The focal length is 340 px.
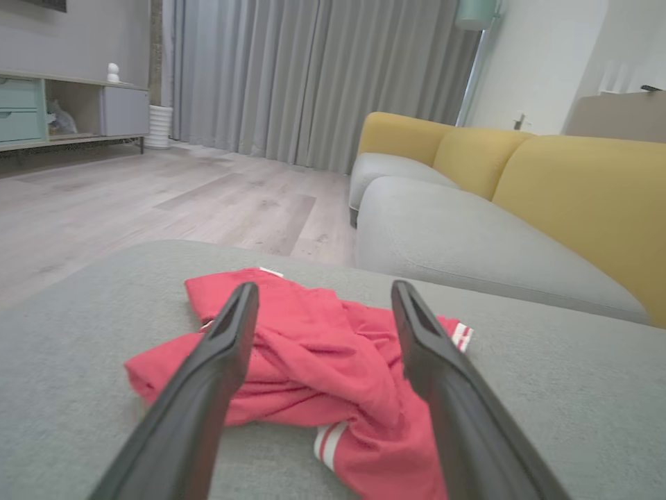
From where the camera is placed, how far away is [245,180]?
2.479m

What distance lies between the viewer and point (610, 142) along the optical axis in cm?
105.6

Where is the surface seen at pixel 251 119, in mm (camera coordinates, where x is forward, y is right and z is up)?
(3545, -845, 1357)

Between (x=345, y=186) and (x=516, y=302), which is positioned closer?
(x=516, y=302)

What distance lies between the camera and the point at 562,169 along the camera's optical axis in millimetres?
1172

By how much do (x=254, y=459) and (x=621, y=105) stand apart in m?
1.829

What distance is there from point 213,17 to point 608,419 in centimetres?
405.2

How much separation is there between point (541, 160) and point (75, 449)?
154.2 cm

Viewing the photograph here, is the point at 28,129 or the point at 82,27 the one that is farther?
the point at 82,27

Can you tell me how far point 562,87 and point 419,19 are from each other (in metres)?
1.976

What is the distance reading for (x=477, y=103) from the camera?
2979 millimetres

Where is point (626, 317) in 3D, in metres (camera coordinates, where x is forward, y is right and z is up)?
(0.655, 0.575, -0.131)

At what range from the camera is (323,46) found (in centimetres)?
331.2

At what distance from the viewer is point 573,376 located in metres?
0.305

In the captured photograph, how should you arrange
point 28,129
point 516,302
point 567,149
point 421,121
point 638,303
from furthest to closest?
point 421,121, point 28,129, point 567,149, point 638,303, point 516,302

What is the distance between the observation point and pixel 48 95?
6.744 ft

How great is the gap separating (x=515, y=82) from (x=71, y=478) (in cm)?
287.2

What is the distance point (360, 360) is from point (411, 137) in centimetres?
275.8

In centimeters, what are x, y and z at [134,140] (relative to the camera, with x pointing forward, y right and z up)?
(290.4, -172.6, 95.2)

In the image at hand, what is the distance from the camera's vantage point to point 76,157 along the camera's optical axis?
219.0 cm

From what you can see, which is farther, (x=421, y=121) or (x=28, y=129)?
(x=421, y=121)

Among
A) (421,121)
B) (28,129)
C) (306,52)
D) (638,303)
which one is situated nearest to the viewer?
(638,303)

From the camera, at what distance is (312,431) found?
20.7cm
